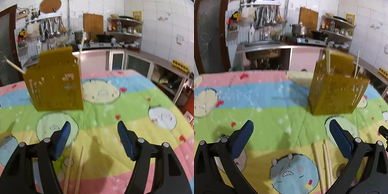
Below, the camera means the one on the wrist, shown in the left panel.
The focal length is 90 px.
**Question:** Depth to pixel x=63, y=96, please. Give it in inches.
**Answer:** 8.8 inches

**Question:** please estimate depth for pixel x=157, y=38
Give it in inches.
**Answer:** 46.2 inches

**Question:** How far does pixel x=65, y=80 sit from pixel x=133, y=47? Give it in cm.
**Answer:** 178.4 centimetres

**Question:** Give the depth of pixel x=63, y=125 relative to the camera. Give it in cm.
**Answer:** 20.9 centimetres

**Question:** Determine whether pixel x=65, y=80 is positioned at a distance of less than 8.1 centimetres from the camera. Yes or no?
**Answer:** No

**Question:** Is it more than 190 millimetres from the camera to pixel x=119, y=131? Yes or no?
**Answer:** No

